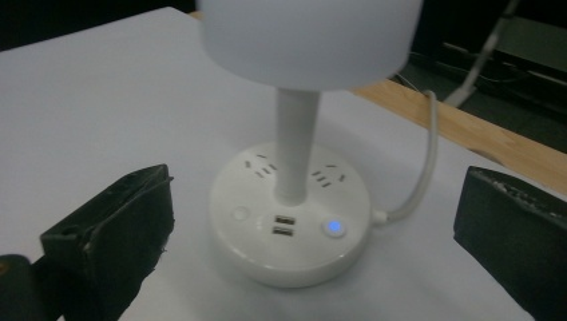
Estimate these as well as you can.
Give me the direct distance from the lit blue button at (334, 226) to the plain round button at (240, 214). Measure in millimetres.
=> 63
Seen from the camera, which is farther off, the spot at (371, 30) or the spot at (460, 187)?
=> spot at (460, 187)
Could you estimate how far the lit blue button at (334, 226) is from the camera, in millimetres?
=> 190
how far away is the spot at (197, 76) from the spot at (197, 26)
Measure in millimetres.
=> 156
Give me the range from the camera to the spot at (256, 26). Measure in millimetres.
=> 92
Does the plain round button at (240, 214) appear closer to the camera than the spot at (417, 82) in this picture? (Y/N)
=> Y
From where the camera sits, does the spot at (197, 76) lie nearer than the spot at (197, 26)? (Y/N)
=> Y
Q: distance between the spot at (417, 82) and the spot at (460, 187), in millimetres?
=> 1653
